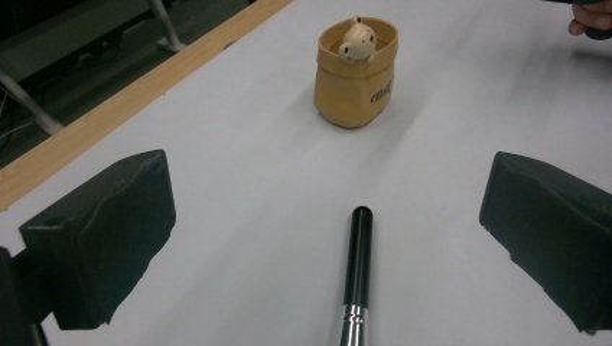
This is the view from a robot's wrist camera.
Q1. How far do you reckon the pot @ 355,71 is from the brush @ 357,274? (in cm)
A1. About 17 centimeters.

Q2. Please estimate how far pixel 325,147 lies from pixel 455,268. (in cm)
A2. About 16 centimeters.

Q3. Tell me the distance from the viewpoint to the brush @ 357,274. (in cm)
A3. About 21 centimeters.

